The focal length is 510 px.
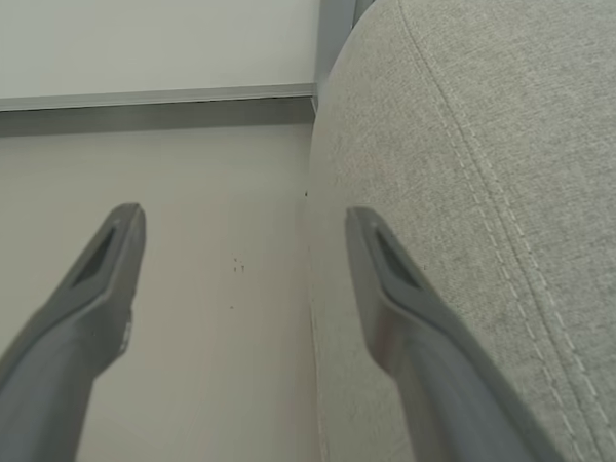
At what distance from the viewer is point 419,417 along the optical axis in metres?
0.078

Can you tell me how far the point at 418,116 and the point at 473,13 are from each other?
71mm

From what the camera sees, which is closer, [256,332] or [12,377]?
[12,377]

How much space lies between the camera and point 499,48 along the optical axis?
0.782 ft

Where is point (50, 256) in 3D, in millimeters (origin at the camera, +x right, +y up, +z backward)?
(-299, -32, -555)

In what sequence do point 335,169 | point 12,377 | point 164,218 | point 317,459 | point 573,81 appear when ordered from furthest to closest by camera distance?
point 164,218 → point 317,459 → point 335,169 → point 573,81 → point 12,377

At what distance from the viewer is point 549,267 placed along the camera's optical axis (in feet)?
0.558

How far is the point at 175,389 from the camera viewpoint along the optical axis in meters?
0.469

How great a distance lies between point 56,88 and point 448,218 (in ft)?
1.988

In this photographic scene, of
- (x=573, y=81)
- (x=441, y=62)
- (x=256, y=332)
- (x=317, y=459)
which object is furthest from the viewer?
(x=256, y=332)

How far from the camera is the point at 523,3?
0.259 metres

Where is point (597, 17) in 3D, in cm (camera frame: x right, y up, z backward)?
(13.0, 9.6, -23.9)

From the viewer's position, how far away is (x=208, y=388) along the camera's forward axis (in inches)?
18.65

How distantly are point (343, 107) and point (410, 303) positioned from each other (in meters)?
0.237

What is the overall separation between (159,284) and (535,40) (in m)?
0.429

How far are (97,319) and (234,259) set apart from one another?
0.495 m

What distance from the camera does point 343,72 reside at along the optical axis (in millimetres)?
328

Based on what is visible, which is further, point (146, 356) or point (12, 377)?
point (146, 356)

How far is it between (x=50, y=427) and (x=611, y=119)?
8.03 inches

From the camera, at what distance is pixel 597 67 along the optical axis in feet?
0.704

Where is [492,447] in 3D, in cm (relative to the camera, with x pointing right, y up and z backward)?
(2.2, -2.6, -6.8)

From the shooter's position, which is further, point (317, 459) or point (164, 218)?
point (164, 218)

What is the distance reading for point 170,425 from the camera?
1.475 feet
